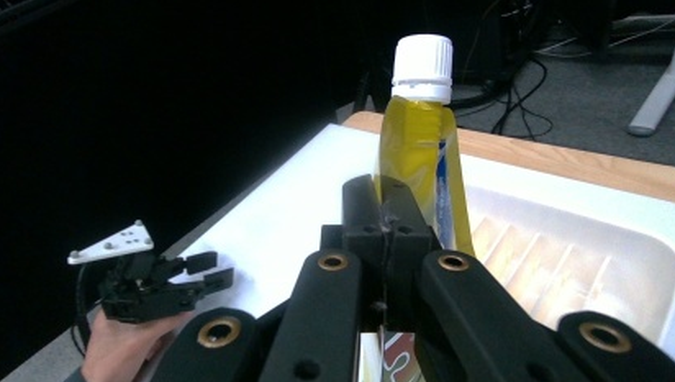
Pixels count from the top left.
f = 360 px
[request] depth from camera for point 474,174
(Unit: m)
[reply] around 0.478 metres
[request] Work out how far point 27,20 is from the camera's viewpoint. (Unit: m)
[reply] around 0.773 metres
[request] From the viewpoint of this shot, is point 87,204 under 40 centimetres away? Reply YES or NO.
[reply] NO
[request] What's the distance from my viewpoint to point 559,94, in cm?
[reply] around 153.9 centimetres
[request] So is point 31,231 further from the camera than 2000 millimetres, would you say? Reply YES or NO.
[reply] NO
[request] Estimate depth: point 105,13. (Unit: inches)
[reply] around 34.1 inches
